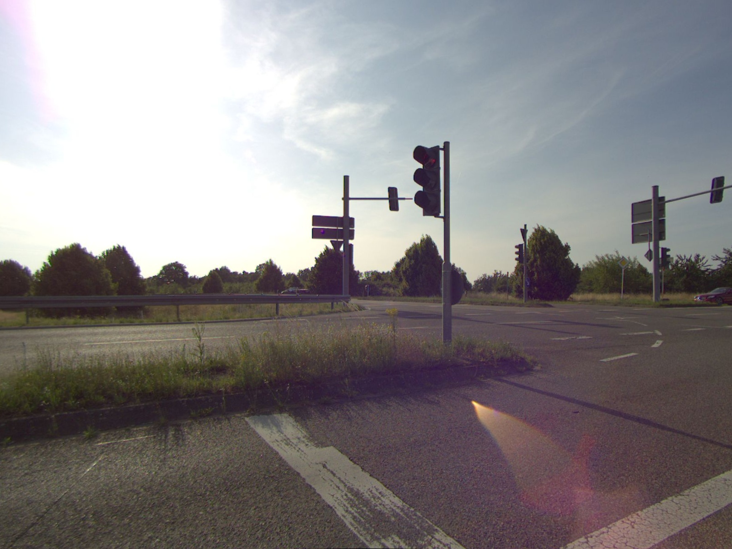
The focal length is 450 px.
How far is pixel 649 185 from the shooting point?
28.7m

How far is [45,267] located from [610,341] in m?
40.6

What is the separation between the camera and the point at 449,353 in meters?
7.19

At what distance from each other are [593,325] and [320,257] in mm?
53766

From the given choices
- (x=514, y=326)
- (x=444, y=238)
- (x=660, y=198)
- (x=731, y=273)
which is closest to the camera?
(x=444, y=238)

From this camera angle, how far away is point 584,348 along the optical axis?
946 centimetres

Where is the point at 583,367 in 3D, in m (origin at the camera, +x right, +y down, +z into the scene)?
(3.62, 1.49, 7.48)

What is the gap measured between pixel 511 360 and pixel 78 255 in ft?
134

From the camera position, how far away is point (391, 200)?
27193 millimetres

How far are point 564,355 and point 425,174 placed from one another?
4.22 m

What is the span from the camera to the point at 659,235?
2850 cm

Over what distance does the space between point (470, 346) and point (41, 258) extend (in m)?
40.4

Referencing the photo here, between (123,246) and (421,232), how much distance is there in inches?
1459

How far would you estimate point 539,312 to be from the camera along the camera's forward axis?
60.9ft

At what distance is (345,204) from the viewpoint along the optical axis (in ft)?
85.1

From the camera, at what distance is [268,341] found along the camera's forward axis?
19.7ft

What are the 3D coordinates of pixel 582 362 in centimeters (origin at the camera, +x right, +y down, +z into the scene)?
(379, 148, 787)

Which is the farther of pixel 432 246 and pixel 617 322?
pixel 432 246

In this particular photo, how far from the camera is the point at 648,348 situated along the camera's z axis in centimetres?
948

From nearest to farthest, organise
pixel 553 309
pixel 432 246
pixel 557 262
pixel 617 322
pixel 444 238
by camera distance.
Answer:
1. pixel 444 238
2. pixel 617 322
3. pixel 553 309
4. pixel 557 262
5. pixel 432 246

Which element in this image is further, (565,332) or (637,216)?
(637,216)

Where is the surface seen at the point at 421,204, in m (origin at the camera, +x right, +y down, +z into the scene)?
(0.96, -1.16, 7.82)

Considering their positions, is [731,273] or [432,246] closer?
[432,246]
